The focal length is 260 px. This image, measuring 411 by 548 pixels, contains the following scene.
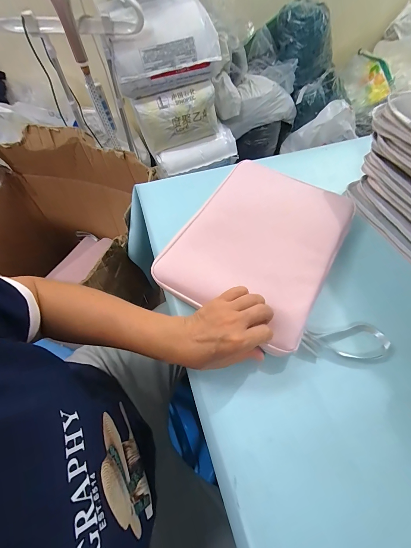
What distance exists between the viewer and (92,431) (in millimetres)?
231

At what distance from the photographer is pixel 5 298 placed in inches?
9.97

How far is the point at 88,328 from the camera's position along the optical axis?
0.29m

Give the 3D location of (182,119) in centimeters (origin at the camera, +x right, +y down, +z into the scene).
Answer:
(-9.1, -61.3, 101.7)

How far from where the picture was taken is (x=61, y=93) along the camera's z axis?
109.0cm

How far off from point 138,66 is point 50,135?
0.41 metres

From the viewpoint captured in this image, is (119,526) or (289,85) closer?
(119,526)

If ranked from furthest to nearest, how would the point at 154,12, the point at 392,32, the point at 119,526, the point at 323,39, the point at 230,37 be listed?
the point at 392,32 > the point at 323,39 > the point at 230,37 > the point at 154,12 > the point at 119,526

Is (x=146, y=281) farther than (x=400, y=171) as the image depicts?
Yes

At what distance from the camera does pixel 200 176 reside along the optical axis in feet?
1.66

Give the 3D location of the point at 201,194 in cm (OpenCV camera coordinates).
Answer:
(-0.7, -16.3, 52.5)

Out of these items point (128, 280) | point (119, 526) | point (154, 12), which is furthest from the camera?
point (154, 12)

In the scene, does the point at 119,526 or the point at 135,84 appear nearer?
the point at 119,526

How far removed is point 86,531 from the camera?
18.9 cm

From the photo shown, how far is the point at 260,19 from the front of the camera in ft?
4.55

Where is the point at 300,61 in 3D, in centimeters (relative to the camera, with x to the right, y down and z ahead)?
(45.4, -101.3, 122.1)

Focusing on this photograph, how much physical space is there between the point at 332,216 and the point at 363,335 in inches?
7.34

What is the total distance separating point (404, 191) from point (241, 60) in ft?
3.71

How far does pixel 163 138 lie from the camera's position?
3.456 feet

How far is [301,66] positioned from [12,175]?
1347 mm

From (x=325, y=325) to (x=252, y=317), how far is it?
0.461 feet

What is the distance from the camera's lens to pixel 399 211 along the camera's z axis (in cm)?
42.5

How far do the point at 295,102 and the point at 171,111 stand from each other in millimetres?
726
